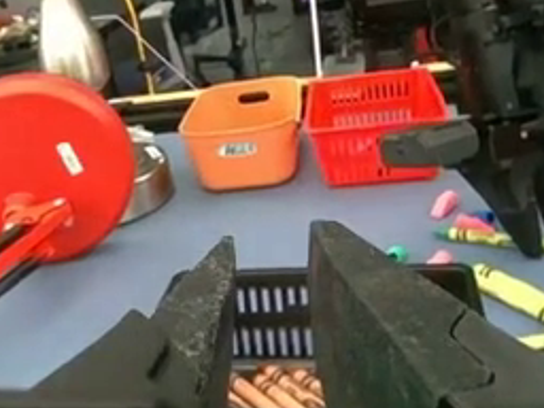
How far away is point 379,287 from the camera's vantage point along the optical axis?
8.4 cm

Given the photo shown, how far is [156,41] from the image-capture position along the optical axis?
270.2 centimetres

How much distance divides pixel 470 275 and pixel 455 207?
19.2 cm

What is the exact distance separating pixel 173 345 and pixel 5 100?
1.438 ft

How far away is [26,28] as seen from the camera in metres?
1.99

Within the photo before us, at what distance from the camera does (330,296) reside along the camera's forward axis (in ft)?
0.30

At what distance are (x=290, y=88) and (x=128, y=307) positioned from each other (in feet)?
1.08

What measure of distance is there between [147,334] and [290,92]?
64.8 cm

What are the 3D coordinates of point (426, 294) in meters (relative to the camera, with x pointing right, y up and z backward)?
(0.017, -0.010, -0.082)

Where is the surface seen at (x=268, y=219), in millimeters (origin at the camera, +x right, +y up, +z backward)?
(-4, -12, -552)

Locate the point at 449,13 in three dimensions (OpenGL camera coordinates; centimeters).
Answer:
(10.8, 11.8, -42.9)

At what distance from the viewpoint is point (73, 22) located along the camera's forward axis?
0.54 meters

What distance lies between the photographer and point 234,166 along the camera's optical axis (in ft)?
1.95

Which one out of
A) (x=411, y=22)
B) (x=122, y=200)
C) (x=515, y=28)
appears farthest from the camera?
(x=411, y=22)

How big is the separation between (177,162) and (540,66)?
383mm

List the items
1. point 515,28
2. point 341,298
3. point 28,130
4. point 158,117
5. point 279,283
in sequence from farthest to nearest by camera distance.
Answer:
point 158,117
point 28,130
point 515,28
point 279,283
point 341,298

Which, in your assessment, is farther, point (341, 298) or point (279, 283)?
point (279, 283)

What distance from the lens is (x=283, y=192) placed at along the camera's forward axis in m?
0.59

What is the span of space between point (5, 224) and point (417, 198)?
309mm

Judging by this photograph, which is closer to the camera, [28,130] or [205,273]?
[205,273]

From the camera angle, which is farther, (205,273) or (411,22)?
(411,22)

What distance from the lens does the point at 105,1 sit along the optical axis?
235.4 centimetres

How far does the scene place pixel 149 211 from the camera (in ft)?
1.94
